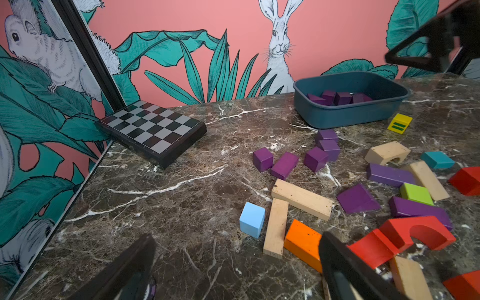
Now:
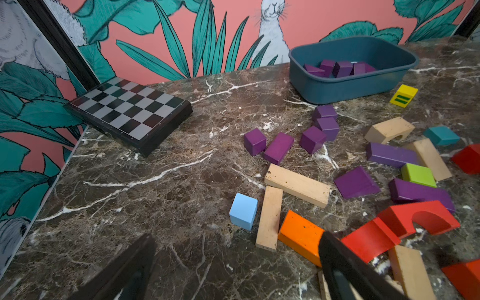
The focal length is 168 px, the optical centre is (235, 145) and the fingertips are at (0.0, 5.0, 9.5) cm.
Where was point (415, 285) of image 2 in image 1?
[415, 294]
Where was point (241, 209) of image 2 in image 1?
[249, 214]
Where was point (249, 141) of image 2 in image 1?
[258, 158]
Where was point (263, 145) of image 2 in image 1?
[270, 162]
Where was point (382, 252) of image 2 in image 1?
[383, 262]
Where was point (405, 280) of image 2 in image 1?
[405, 289]
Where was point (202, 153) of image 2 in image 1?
[214, 167]
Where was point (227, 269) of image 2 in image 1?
[236, 273]
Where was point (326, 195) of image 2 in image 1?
[329, 208]
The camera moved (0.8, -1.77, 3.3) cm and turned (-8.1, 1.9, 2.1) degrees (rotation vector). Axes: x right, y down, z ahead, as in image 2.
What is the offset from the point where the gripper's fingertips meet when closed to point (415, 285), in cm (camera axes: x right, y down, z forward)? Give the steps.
Match in image 1: (415, 294)
Lens distortion: small
Without the rotation = (415, 294) rotated by (8.1, -1.9, -2.1) degrees = (391, 247)
Parallax in y = 247 - 285 = -38 px
Pixels from centre = 247 - 145 = 102 px
Depth = (focal length * move down - pixels from centre * move ahead) / parallax = (168 * (-1.77) - 102 * 3.3) / (-38) = (-297.36 - 336.6) / (-38) = -633.96 / (-38) = 16.7 cm
Right of the camera ~ 17.9 cm
Down from the camera ~ 13.0 cm
From the fingertips = (right, down, depth) - fingertips = (17.9, 13.0, 16.7) - (0.0, 5.0, 9.5) = (17.9, 8.0, 7.2) cm
If I closed now, would that point be between the fingertips? no
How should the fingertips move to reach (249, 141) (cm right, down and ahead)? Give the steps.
Match in image 1: (258, 158)
Lens distortion: small
Without the rotation = (258, 158) rotated by (8.1, -1.9, -2.1) degrees = (252, 133)
Parallax in y = 133 - 141 = -8 px, too small to triangulate
Depth by eye ~ 28.5 cm
Right of the camera = (x - centre x) * depth / focal length = (249 - 235) * 28.5 / 168 = 2.4 cm
Down from the camera = (y - centre y) * depth / focal length = (141 - 145) * 28.5 / 168 = -0.7 cm
From the fingertips = (right, down, depth) - fingertips = (2.4, -0.7, 28.5) - (0.0, 5.0, 9.5) = (2.4, -5.7, 19.0) cm
If I closed now, would that point be between the fingertips? no
